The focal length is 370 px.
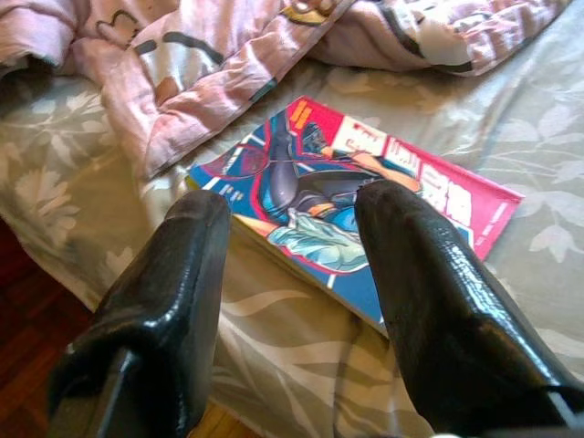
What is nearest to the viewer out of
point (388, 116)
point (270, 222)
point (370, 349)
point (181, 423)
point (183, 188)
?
point (181, 423)

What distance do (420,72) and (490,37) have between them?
7.2 cm

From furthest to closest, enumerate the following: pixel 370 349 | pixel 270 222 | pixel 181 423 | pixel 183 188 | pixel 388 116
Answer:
pixel 388 116 > pixel 183 188 > pixel 270 222 > pixel 370 349 > pixel 181 423

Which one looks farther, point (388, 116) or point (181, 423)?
point (388, 116)

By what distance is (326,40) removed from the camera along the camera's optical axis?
0.371 metres

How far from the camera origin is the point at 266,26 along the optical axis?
0.349 m

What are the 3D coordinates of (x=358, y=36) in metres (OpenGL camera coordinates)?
(0.071, 0.180, -0.365)

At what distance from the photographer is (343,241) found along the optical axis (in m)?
0.253

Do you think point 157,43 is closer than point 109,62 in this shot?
Yes

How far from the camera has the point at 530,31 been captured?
1.284ft

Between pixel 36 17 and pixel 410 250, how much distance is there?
0.465 metres

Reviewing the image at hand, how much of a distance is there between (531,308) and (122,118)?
32.6 cm

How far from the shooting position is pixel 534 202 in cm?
27.1

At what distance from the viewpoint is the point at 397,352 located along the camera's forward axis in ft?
0.266

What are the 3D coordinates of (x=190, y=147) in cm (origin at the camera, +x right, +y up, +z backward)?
(-8.3, 5.9, -31.2)

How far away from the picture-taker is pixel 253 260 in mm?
262

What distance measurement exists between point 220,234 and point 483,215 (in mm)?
229

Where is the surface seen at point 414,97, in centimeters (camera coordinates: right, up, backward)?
(12.4, 11.6, -35.6)

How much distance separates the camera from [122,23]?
1.316 ft

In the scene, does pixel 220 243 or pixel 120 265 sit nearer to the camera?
pixel 220 243

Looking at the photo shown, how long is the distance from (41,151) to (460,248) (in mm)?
415

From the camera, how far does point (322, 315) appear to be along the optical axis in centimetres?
23.6

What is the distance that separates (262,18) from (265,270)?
24.5 cm
